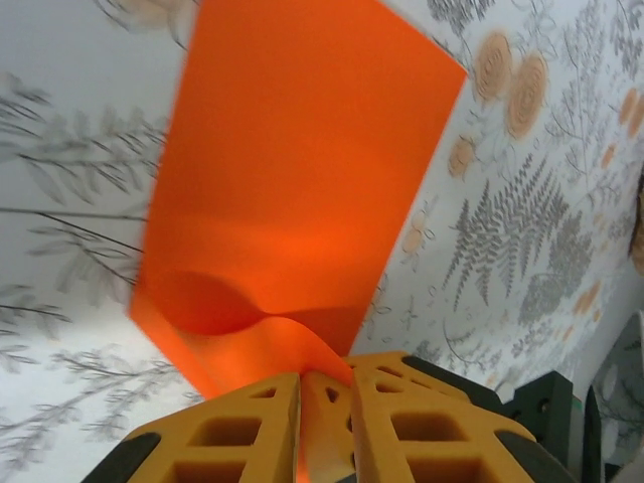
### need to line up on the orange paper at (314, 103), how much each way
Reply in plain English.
Move 0.4 cm to the left and 5.8 cm up.

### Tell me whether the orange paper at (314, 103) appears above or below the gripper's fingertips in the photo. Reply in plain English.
The orange paper at (314, 103) appears above the gripper's fingertips in the photo.

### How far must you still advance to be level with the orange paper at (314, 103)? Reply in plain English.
Approx. 5.4 cm.

